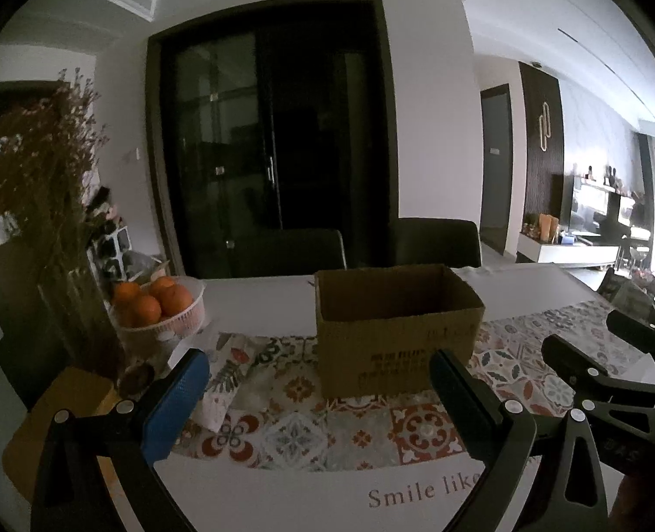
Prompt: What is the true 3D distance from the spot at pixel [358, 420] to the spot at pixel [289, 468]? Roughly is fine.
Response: 5 inches

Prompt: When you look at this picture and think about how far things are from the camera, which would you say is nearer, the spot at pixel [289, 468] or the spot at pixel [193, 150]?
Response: the spot at pixel [289, 468]

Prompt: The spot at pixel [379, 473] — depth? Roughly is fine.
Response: 10 inches

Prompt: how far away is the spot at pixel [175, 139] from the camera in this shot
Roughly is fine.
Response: 56 inches

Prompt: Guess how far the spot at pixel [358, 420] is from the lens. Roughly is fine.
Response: 13 inches

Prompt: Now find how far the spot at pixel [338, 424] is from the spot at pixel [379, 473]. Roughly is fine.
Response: 4 inches

